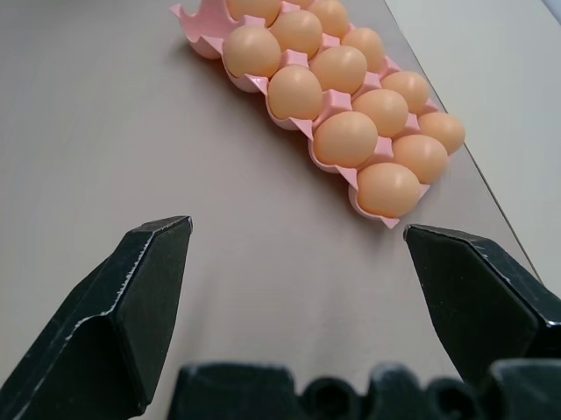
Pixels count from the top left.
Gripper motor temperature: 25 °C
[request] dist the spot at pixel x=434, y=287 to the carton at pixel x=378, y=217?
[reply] 149 mm
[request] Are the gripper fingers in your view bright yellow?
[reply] No, the gripper fingers are black.
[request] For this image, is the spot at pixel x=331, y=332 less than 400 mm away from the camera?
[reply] Yes
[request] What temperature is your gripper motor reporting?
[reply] 25 °C
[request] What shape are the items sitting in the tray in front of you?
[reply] They are rounded ovals.
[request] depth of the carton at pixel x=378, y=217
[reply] 233 mm
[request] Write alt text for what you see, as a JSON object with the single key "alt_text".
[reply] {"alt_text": "A pink tray of light brown eggs on a grey surface, seen between two black gripper fingers."}
